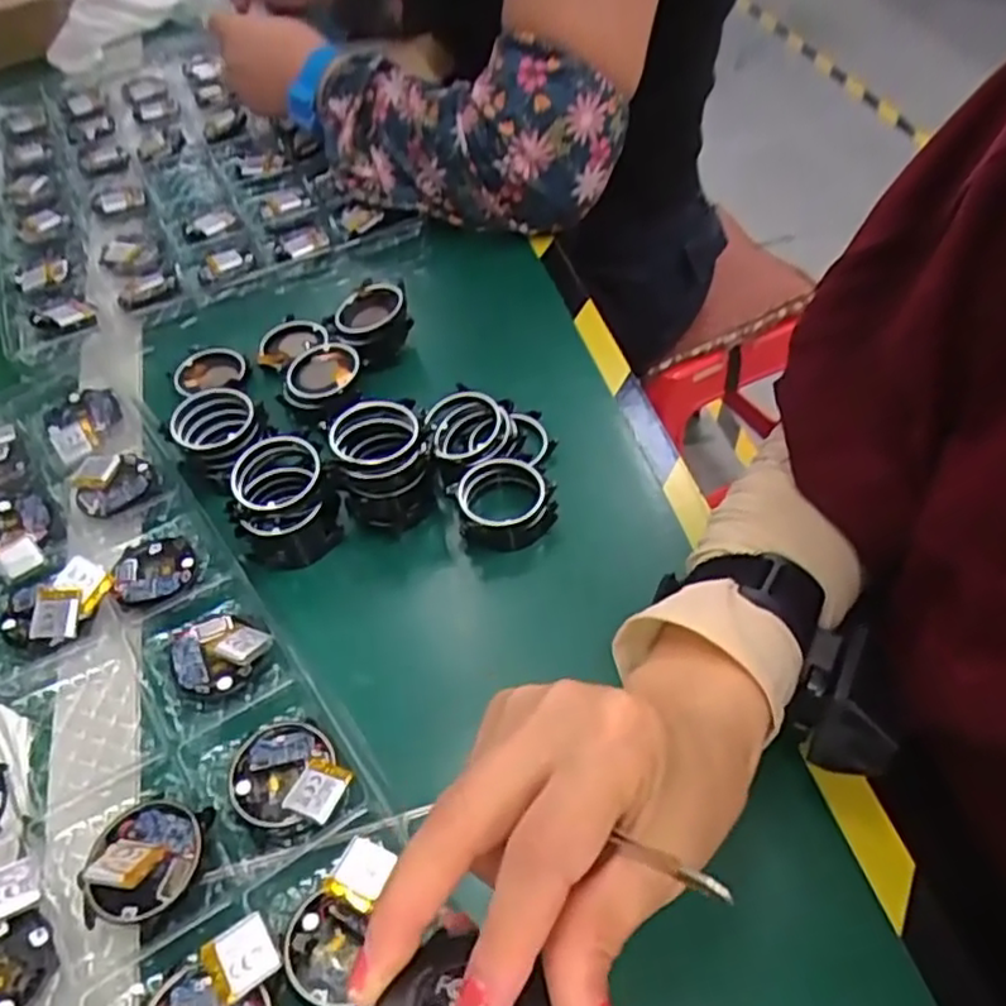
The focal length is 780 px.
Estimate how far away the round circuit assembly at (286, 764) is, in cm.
32.8
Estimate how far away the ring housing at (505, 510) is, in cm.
41.6
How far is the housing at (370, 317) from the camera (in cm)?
51.0
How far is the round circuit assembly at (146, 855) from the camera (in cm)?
30.2
